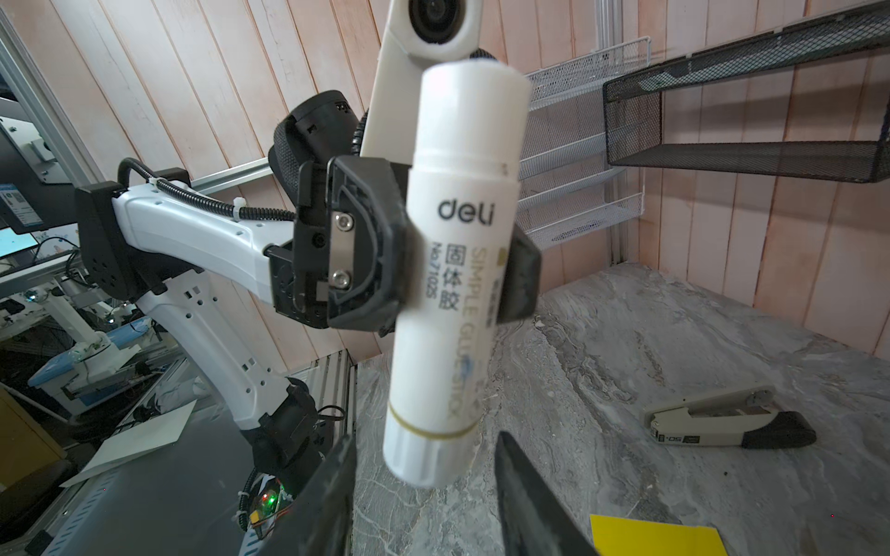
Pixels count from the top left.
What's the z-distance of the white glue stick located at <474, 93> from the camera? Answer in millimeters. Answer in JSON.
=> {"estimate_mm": 58}
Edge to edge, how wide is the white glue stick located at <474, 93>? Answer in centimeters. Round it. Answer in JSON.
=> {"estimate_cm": 2}
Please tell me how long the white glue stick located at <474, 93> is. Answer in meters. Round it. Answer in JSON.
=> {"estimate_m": 0.09}
